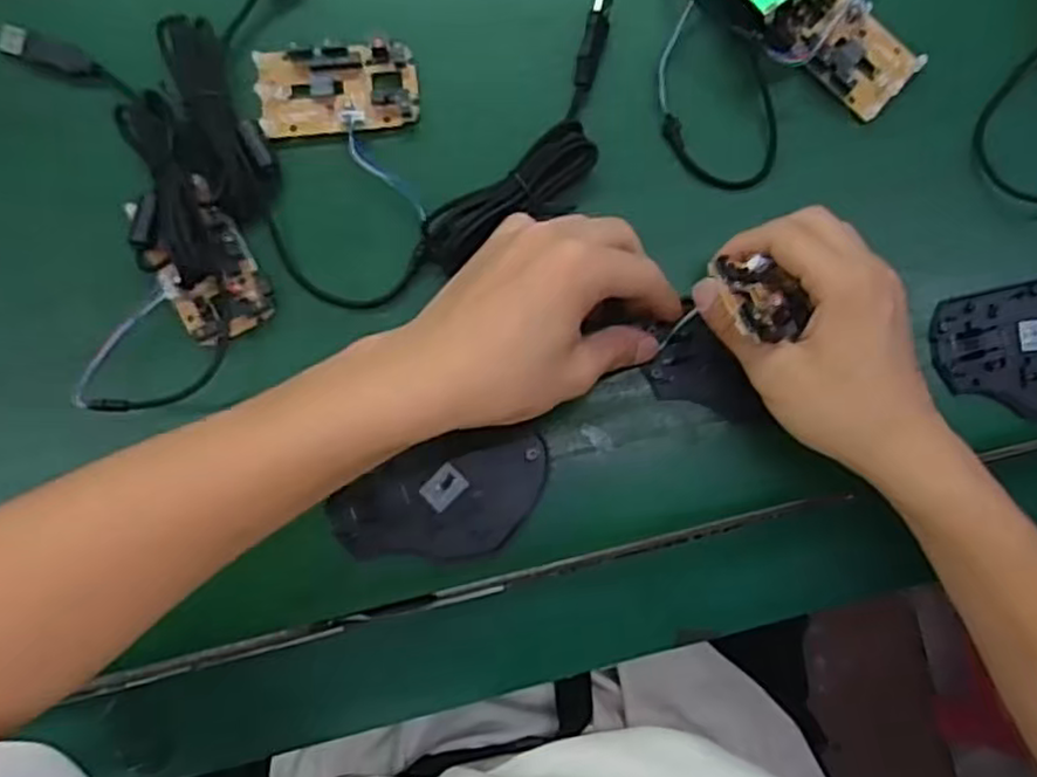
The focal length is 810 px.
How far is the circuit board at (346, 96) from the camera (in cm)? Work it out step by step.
Edges: (256, 97), (418, 79)
True size ≈ 8.3 cm
Size in pixels = √((418 − 256)² + (97 − 79)²) = 163 px
Distance from the camera = focal length × true size / size in pixels = 810 × 8.3 / 163 = 41.2 cm
